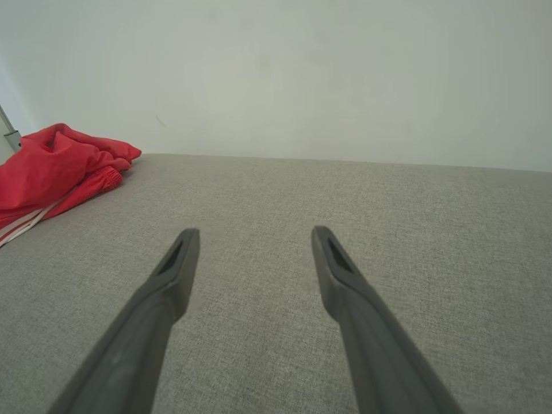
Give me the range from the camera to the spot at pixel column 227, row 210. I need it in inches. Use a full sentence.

Looking through the camera, the spot at pixel column 227, row 210 is about 12.0 inches away.

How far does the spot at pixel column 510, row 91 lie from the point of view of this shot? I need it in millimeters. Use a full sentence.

The camera sees the spot at pixel column 510, row 91 at a depth of 408 millimeters.

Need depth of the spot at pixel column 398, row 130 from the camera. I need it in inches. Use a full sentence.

The estimated depth of the spot at pixel column 398, row 130 from the camera is 19.5 inches.

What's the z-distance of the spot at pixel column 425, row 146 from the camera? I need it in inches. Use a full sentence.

The camera is separated from the spot at pixel column 425, row 146 by 19.3 inches.

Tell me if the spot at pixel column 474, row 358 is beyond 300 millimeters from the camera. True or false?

false

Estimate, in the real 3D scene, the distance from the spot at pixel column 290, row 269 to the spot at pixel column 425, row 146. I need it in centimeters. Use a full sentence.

Between the spot at pixel column 290, row 269 and the spot at pixel column 425, row 146, the distance is 39.6 centimeters.

